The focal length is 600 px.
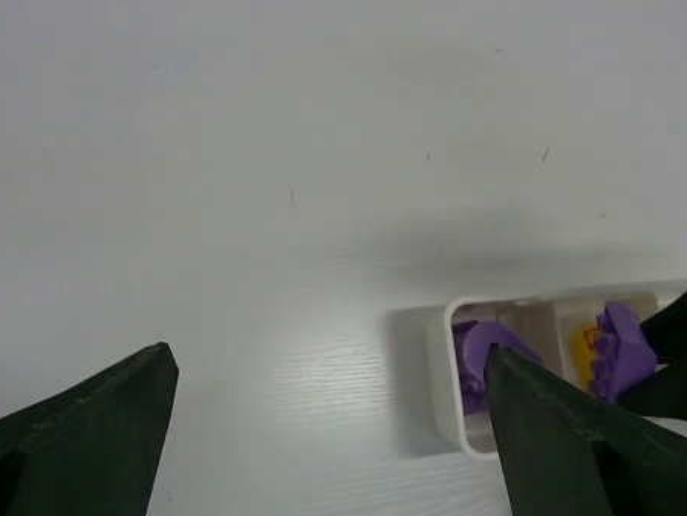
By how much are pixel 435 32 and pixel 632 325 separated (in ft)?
0.92

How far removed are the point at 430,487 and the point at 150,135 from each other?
0.30 m

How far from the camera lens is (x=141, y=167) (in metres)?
0.39

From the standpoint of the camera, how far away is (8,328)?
35.2 centimetres

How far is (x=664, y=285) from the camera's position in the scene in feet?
1.36

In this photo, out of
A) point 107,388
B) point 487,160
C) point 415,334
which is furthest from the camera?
point 487,160

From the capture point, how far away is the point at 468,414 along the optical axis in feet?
1.22

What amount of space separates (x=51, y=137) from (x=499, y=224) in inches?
12.30

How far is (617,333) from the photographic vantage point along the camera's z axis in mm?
292

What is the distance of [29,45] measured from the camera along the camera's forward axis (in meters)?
0.39

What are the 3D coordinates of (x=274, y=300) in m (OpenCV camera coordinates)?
(-0.045, 0.028, 0.395)

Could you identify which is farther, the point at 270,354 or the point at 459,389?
the point at 270,354

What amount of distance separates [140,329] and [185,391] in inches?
1.86

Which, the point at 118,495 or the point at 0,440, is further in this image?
the point at 118,495

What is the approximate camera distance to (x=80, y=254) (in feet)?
1.22

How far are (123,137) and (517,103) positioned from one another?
0.969 ft

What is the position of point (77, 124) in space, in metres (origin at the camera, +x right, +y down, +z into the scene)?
(-0.169, -0.084, 0.386)

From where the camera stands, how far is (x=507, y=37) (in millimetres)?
485

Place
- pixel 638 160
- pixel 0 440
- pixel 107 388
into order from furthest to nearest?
pixel 638 160
pixel 107 388
pixel 0 440

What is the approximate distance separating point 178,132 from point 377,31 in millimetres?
169

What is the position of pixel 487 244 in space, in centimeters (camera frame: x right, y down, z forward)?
(10.7, -1.0, 44.4)

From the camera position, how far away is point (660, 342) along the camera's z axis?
0.30 metres
